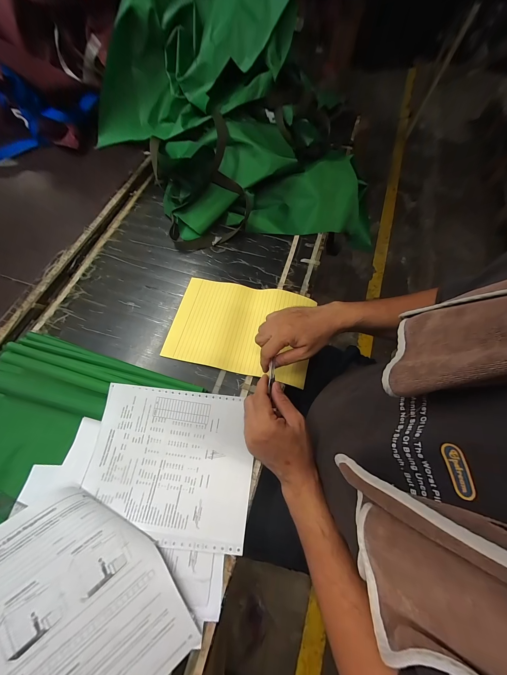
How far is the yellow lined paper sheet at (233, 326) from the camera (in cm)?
54.8
